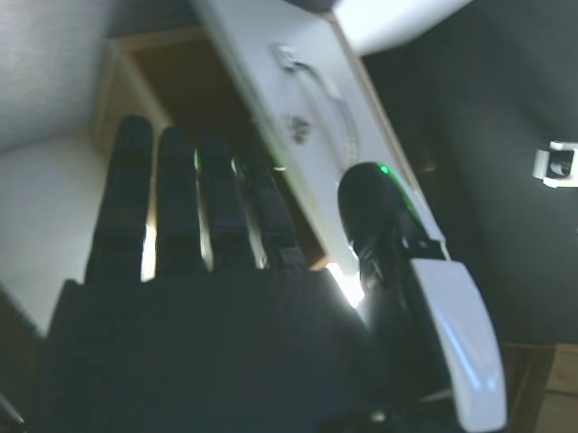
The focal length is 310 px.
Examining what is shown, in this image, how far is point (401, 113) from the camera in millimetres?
895

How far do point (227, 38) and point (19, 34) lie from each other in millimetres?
134

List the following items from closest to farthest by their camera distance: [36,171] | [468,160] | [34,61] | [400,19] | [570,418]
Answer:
[34,61] → [36,171] → [400,19] → [468,160] → [570,418]

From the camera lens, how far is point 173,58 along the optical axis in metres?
0.276

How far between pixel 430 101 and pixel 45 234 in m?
0.888

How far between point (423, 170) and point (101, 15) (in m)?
0.866

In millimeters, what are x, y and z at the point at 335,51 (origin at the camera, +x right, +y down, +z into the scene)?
(58, -204, 386)

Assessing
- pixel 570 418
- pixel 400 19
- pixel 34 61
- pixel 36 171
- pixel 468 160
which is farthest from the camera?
pixel 570 418

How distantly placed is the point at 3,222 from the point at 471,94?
3.095 feet

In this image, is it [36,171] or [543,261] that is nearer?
[36,171]

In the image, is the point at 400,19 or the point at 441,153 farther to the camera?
the point at 441,153

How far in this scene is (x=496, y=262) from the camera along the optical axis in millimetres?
860

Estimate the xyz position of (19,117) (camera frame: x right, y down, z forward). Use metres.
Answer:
(-0.251, -0.093, 0.284)

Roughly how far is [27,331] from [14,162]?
185 millimetres

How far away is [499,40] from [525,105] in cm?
16.4

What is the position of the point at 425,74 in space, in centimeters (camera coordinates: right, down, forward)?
(36.4, -38.1, 82.6)

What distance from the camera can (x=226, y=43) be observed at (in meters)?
0.209

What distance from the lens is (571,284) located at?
2.477 feet

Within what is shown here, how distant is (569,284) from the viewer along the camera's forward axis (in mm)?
758

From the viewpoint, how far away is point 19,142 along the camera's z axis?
1.093ft

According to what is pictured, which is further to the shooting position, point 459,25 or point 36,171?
point 459,25

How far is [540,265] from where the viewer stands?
2.588ft

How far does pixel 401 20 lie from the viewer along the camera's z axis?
1.947 feet
